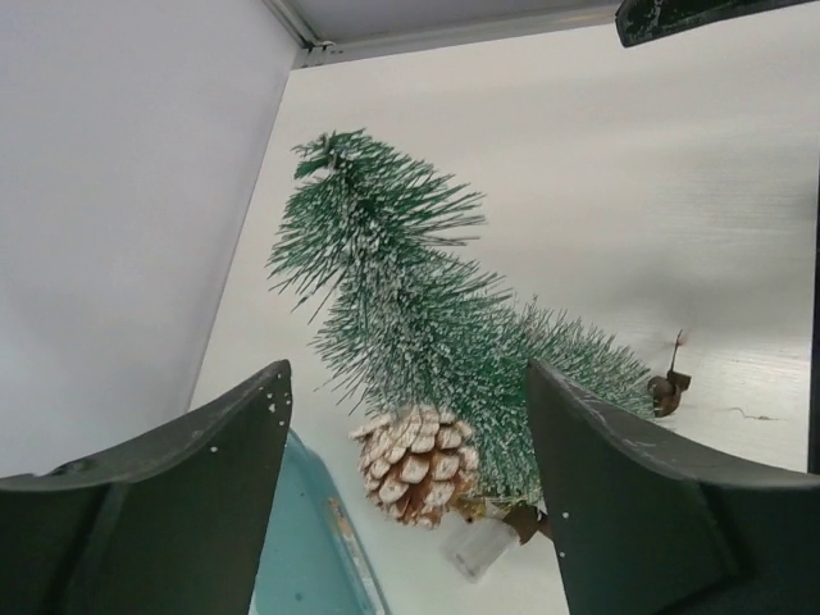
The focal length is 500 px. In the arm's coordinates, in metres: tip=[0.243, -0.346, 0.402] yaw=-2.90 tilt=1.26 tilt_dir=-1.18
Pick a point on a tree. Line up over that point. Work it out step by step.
Tree: at (423, 327)
Spot straight below the gripper: (502, 416)
Offset right in the image ≈ -0.015 m
Offset up in the image ≈ 0.030 m
Image right, in the arm's axes = (cos(yaw), sin(yaw)) = (cos(-2.90), sin(-2.90)) = (-0.971, -0.239)
Image up, in the arm's axes = (-sin(yaw), cos(yaw)) = (0.239, -0.971)
Move = offset right × image right + offset up × image up = -0.015 × (-0.971, -0.239) + 0.030 × (0.239, -0.971) = (0.022, -0.026) m
Goal = tip + move = (0.243, -0.346) + (0.022, -0.026) = (0.265, -0.372) m
Length of the move = √(0.022² + (-0.026)²) = 0.034 m
Lined up before moving (within 0.02 m)? 0.034 ≥ 0.02, so no
